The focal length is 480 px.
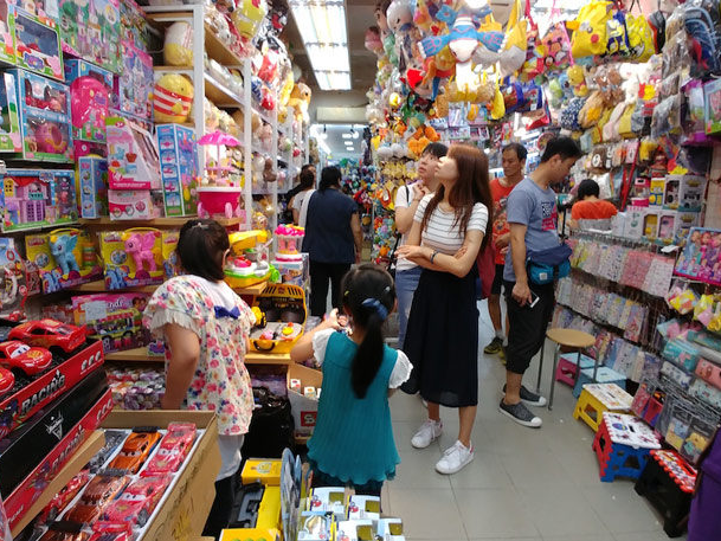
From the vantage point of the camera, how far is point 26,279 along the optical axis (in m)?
2.03

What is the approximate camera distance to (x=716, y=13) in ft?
8.02

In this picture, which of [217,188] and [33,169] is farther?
[217,188]

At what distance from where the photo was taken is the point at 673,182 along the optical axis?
3154 millimetres

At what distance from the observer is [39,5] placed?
2.01 meters

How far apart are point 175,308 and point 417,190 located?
229cm

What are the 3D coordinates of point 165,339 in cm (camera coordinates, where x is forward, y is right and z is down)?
(176, -72, 25)

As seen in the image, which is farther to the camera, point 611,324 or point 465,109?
point 465,109

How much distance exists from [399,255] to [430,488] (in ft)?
4.14

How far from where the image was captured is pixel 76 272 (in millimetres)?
2320

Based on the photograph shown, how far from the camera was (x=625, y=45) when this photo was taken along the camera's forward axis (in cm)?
338

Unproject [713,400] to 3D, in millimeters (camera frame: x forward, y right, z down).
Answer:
(2406, 1753, 647)

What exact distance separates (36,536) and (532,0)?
230 inches

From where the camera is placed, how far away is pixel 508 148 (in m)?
3.94

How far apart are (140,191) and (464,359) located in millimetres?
1858

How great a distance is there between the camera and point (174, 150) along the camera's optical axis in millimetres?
2370

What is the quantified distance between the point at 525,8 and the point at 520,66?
46cm

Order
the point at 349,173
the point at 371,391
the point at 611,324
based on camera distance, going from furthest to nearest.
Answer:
the point at 349,173
the point at 611,324
the point at 371,391

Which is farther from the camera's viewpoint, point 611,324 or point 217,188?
point 611,324

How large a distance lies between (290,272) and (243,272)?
63cm

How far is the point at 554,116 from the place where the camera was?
17.1 ft

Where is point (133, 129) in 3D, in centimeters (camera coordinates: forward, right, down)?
(218, -104, -65)

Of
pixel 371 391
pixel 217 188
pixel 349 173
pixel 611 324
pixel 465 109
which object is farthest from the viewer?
pixel 349 173
